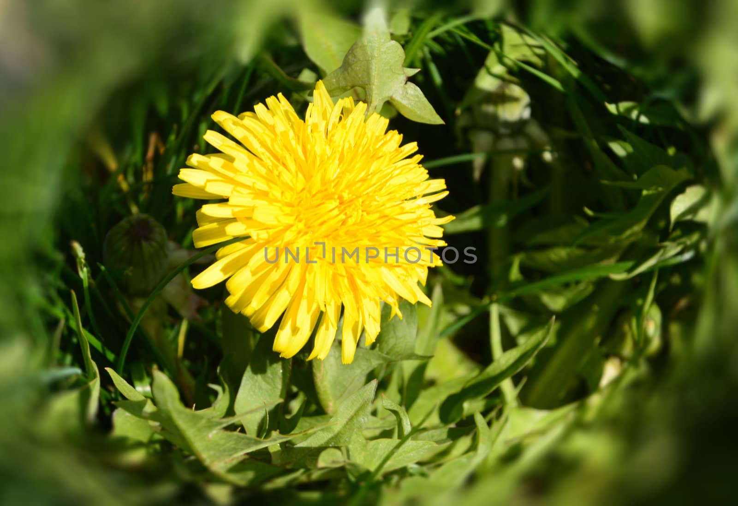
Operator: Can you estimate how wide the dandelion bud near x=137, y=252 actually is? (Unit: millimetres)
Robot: 13 mm
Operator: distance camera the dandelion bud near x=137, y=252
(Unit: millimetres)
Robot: 149 mm
